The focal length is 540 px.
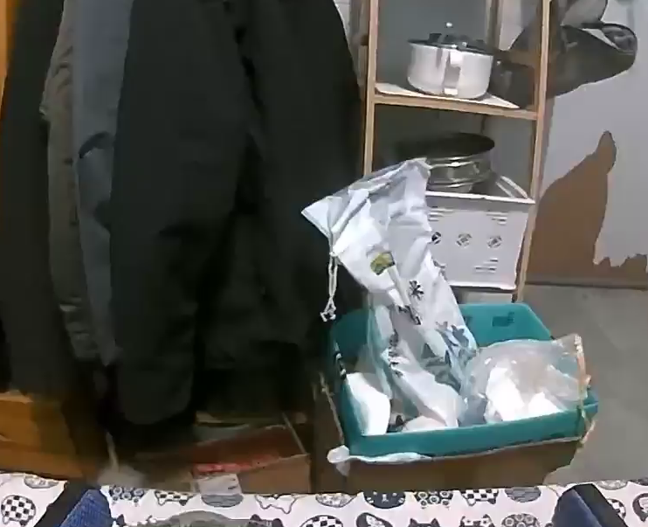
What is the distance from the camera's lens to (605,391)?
1.27 metres

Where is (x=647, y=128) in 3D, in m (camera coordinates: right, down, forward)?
(1.133, -0.511, 1.614)

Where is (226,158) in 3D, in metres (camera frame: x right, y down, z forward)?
(-0.114, -0.125, 0.617)

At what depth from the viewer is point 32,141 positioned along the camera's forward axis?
58.4 cm

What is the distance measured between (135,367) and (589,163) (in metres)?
1.61

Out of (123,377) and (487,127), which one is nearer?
(123,377)

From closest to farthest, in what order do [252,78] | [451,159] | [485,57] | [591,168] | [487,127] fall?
[252,78] → [485,57] → [451,159] → [487,127] → [591,168]

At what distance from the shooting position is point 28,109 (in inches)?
22.77

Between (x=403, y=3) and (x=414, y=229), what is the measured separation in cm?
56.7

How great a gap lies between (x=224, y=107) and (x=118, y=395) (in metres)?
0.39

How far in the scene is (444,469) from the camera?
64.1cm

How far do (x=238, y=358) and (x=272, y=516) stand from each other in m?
0.33

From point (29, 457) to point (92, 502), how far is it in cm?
95.7

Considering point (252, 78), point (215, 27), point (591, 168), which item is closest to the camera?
point (215, 27)

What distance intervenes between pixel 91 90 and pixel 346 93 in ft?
1.41

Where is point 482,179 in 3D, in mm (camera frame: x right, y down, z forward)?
(291, -160, 958)

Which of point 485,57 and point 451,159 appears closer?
point 485,57

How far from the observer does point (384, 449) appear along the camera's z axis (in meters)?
0.61

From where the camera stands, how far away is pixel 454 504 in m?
0.47

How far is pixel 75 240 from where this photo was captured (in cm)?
60.8

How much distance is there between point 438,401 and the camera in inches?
26.81

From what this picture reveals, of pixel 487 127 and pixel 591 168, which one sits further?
pixel 591 168

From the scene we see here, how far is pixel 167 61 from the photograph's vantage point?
565 mm
